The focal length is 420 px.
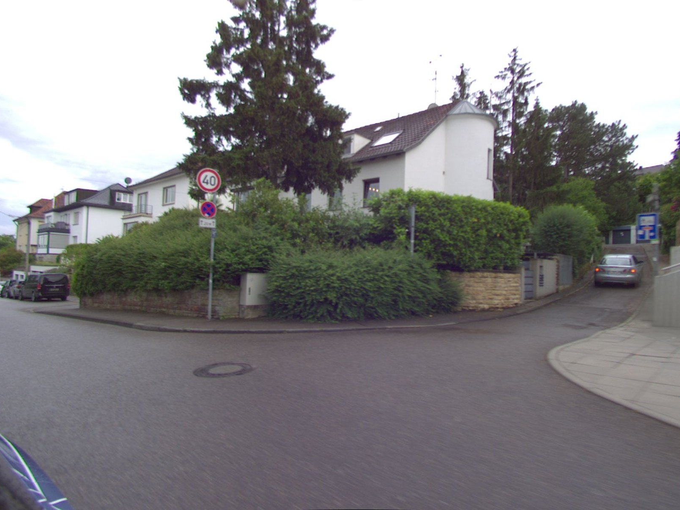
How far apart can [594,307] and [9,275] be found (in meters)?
72.2

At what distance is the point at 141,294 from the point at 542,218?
16.3m

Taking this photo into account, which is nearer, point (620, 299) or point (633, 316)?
point (633, 316)

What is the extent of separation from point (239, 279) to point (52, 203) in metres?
85.1

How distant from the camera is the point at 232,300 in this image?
11223 mm

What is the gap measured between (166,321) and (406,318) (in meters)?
6.35

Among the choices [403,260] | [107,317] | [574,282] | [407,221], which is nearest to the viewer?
[403,260]

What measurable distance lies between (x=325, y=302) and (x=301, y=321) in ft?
2.46

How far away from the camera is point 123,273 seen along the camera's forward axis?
14.9m

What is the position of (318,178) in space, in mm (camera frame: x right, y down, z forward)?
(-778, -2738, 15618)

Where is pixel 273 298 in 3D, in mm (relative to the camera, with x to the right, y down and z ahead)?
(-1670, 1069, 10800)

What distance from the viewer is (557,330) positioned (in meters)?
10.5

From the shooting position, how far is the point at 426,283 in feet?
38.1

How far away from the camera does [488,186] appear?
2159 cm

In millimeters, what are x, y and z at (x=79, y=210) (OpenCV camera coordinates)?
(-34637, -5797, 58176)

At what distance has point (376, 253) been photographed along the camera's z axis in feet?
35.9

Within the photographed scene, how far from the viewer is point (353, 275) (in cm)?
1034

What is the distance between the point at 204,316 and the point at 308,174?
361 inches

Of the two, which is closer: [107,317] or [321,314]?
[321,314]

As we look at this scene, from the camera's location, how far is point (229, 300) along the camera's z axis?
11159 millimetres

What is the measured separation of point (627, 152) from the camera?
4410 cm

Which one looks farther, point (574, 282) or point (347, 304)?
point (574, 282)

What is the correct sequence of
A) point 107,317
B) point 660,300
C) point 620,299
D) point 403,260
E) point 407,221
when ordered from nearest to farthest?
point 403,260
point 407,221
point 107,317
point 660,300
point 620,299
